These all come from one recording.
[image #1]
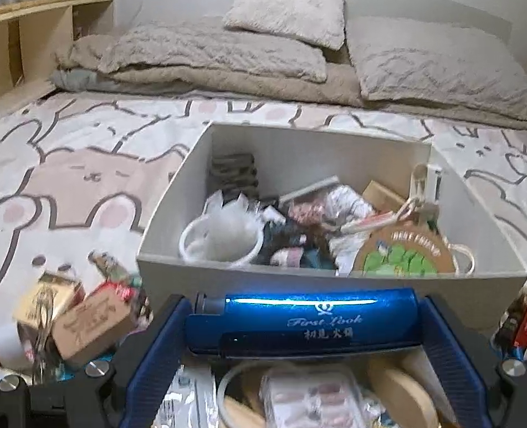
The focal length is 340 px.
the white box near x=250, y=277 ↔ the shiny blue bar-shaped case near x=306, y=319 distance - 12 centimeters
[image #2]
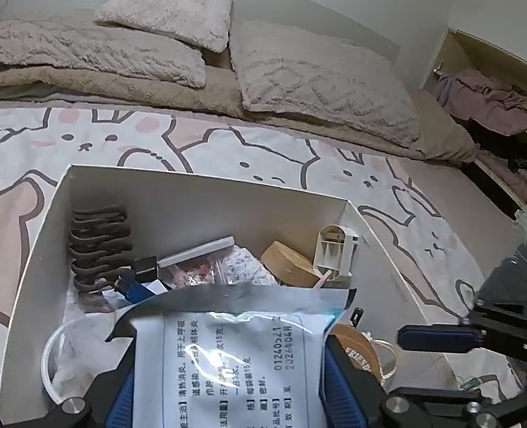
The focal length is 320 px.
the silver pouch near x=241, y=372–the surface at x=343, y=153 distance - 80 centimeters
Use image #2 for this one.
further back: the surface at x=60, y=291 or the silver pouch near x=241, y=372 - The surface at x=60, y=291
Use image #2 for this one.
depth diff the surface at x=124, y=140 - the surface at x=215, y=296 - 43 centimeters
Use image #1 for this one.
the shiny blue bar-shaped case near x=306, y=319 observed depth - 10 centimeters
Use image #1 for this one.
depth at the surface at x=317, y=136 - 43 centimeters
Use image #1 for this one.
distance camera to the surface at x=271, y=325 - 10 centimeters
